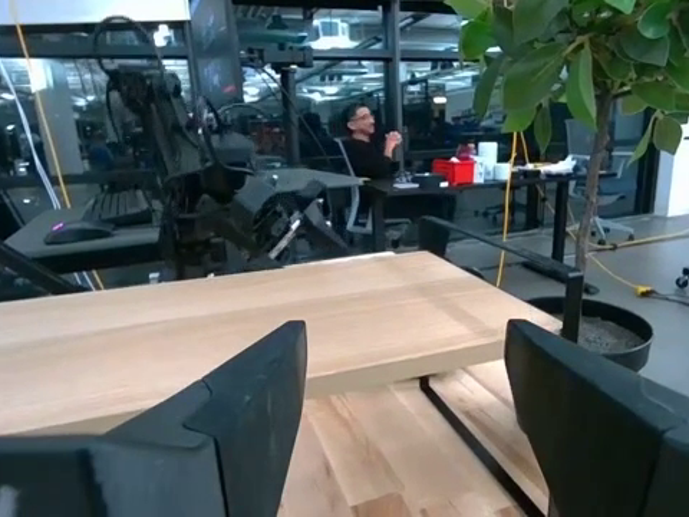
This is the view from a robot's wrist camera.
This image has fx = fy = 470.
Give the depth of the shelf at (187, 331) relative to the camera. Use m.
0.29
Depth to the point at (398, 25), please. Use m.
3.84
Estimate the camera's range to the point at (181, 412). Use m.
0.07
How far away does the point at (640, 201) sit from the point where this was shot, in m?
4.74
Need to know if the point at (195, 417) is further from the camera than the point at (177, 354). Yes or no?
No.
